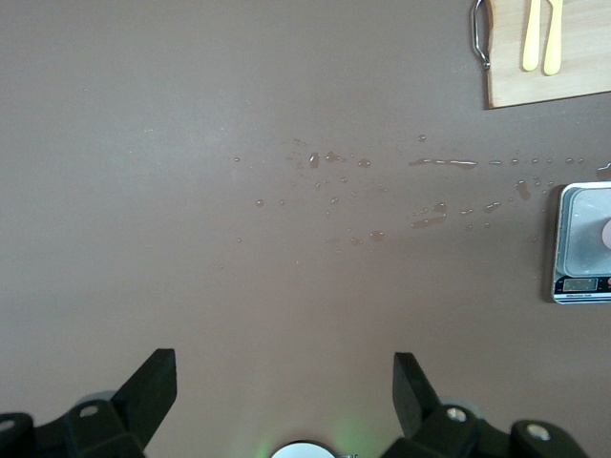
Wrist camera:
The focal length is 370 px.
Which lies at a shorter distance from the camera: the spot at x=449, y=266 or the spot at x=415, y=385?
spot at x=415, y=385

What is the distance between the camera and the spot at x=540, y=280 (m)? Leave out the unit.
0.632

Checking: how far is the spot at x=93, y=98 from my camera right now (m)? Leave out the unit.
0.592

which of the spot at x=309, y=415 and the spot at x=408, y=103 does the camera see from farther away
spot at x=309, y=415

